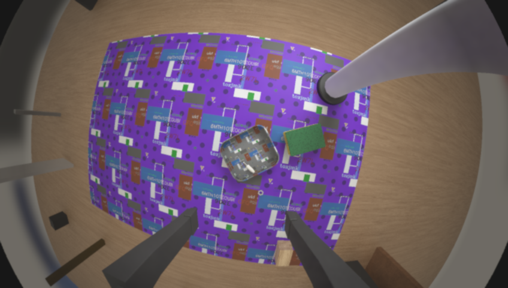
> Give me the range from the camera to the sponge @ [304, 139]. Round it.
0.39 m or so.
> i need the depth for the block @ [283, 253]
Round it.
The camera is 0.39 m from the block @ [283, 253].
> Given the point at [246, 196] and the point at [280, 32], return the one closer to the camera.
It's the point at [246, 196].
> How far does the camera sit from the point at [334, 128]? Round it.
Roughly 0.42 m.
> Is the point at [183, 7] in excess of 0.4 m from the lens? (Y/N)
Y.
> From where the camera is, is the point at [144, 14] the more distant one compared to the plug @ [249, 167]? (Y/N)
Y.
